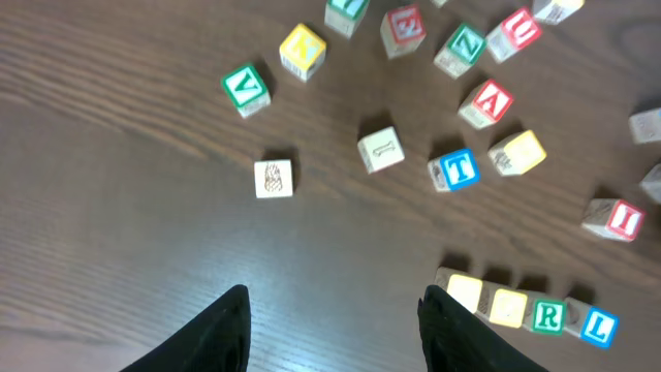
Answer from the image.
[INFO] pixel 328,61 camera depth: 320 mm
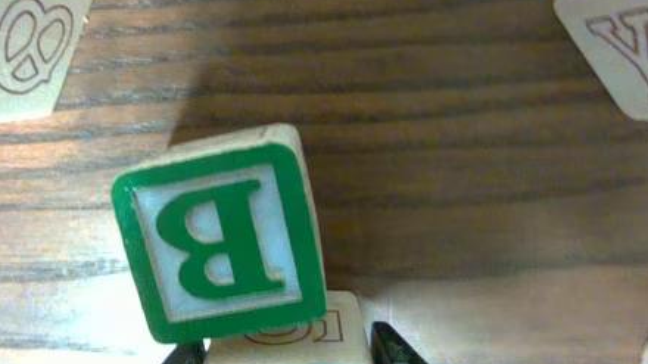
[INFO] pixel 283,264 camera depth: 75 mm
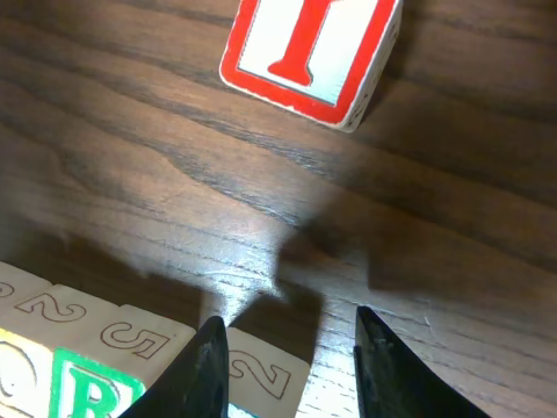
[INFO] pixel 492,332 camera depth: 102 mm
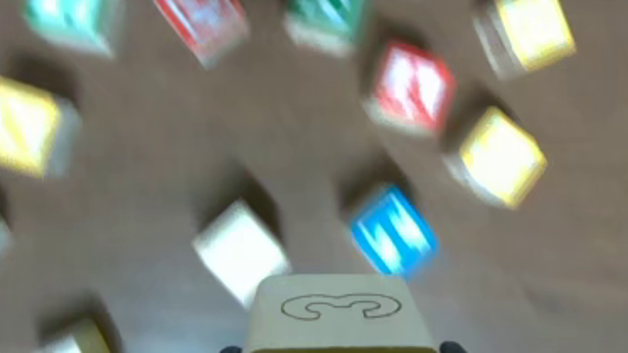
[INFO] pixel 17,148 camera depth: 232 mm
